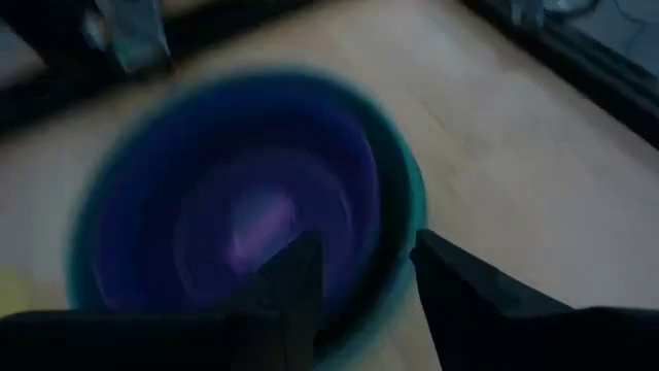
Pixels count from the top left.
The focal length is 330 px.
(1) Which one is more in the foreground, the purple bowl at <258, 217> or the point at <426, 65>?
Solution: It's the purple bowl at <258, 217>.
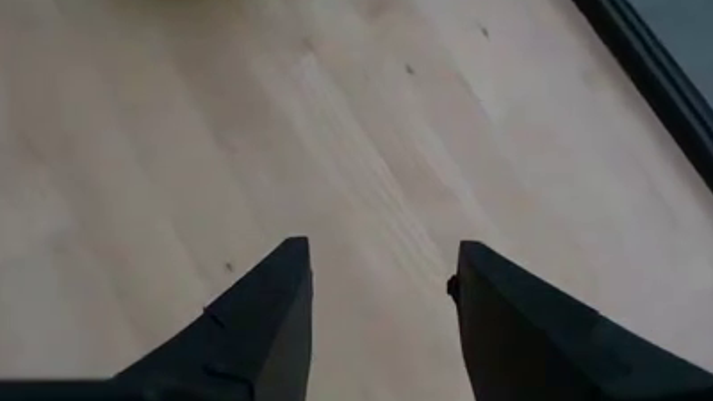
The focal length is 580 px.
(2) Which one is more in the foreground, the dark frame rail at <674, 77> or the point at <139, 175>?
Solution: It's the point at <139, 175>.
